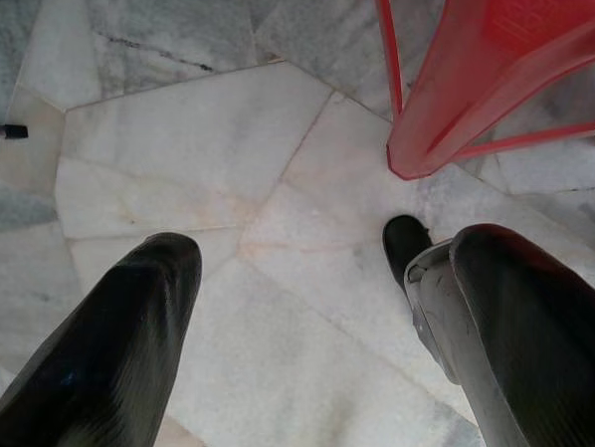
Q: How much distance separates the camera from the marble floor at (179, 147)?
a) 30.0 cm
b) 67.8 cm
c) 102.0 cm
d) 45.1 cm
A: b
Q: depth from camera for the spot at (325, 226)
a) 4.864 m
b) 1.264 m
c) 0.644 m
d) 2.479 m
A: c
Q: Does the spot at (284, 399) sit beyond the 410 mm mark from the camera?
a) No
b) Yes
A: b
